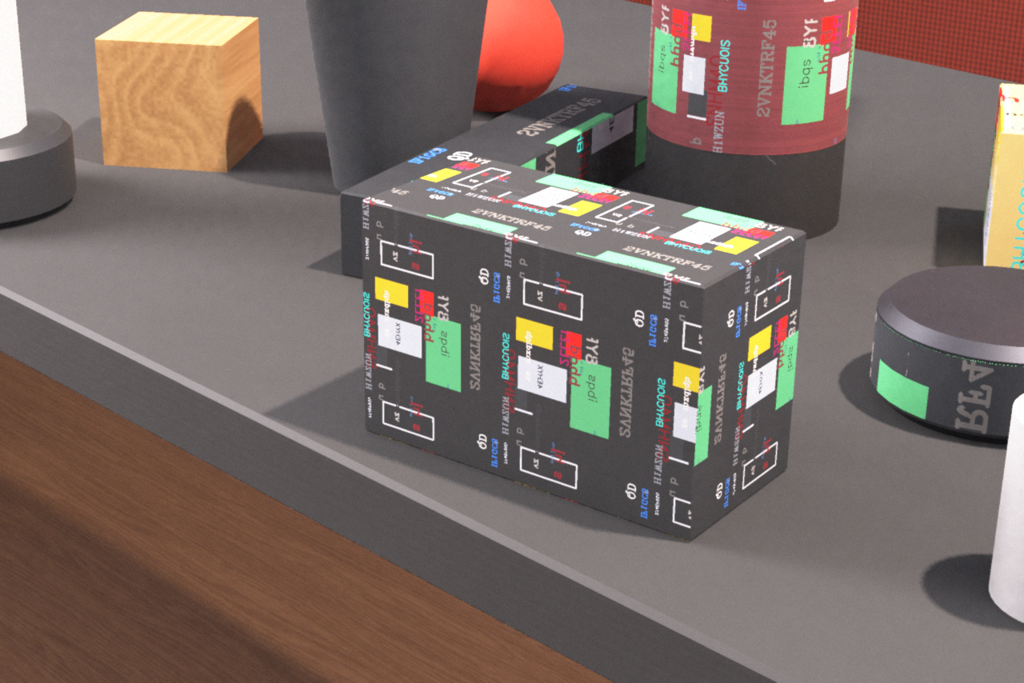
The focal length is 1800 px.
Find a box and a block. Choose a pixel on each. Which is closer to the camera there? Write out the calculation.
Box: pixel (582, 339), depth: about 52.8 cm
Block: pixel (180, 91), depth: about 84.4 cm
Depths: 52.8 < 84.4
Answer: box
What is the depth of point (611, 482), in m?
0.538
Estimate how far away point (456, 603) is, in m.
2.212
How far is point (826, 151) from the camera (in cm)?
77.0
